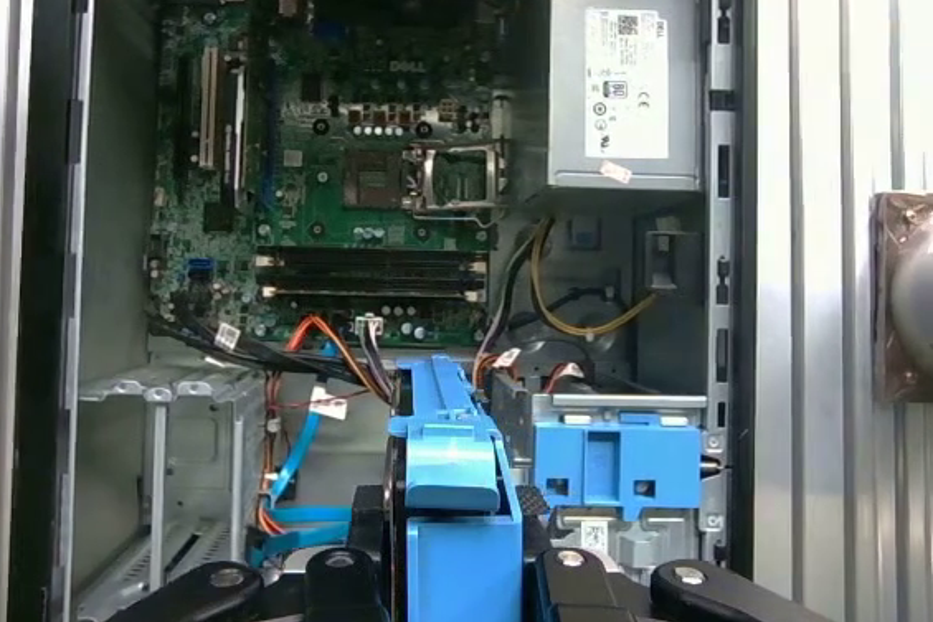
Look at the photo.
**Question:** Is there more horizontal room between the blue drive bracket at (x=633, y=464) and the left edge of the photo than between it and the right edge?
**Answer:** Yes

**Question:** In a vertically flipped version of this photo, is the blue drive bracket on the right or left?
**Answer:** Right

**Question:** Suppose another picture is butted against this photo's left edge. Is the motherboard at (x=326, y=162) nearer that shared border than the opposite edge?
**Answer:** Yes

**Question:** Is the motherboard at (x=326, y=162) more or less of a hazard to an arm working on the right side of the view than to one on the left?
**Answer:** Less

